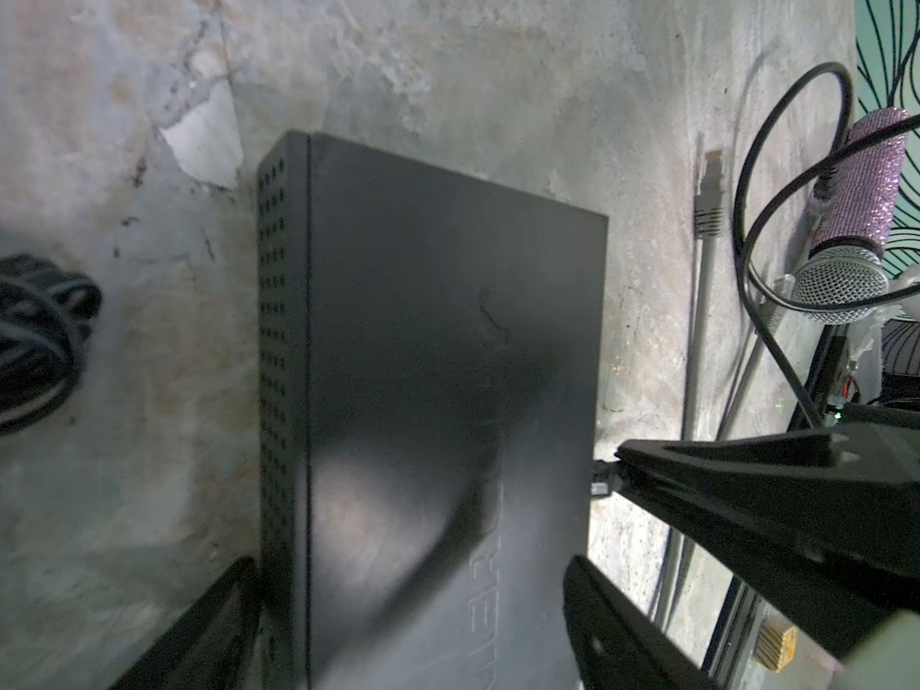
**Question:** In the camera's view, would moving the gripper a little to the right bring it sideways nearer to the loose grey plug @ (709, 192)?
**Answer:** Yes.

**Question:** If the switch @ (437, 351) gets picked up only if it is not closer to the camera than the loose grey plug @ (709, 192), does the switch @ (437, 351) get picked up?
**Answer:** No.

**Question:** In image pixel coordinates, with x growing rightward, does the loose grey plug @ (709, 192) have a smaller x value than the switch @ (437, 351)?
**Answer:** No.

